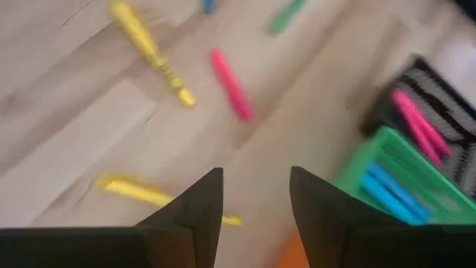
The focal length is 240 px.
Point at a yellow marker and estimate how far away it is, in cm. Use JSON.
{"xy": [123, 11], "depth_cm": 24.3}
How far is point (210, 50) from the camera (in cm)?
26.9
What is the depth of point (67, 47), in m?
0.227
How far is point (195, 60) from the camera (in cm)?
26.1
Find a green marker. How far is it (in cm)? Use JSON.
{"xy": [281, 21], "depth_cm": 30.6}
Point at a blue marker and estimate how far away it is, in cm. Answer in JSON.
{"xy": [372, 187], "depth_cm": 27.3}
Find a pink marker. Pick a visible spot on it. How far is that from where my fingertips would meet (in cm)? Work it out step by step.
Where the fingertips would meet: pixel (259, 176), depth ≈ 10.9 cm
Pink marker: pixel (239, 100), depth ≈ 25.9 cm
Ahead = object depth - fingertip depth = 25.9 - 10.9 = 15.0 cm
Right of the fingertips ≈ -0.7 cm
Down from the fingertips ≈ -5.6 cm
Distance = sqrt(ahead^2 + right^2 + down^2) = sqrt(15.0^2 + (-0.7)^2 + (-5.6)^2) = 16.0 cm
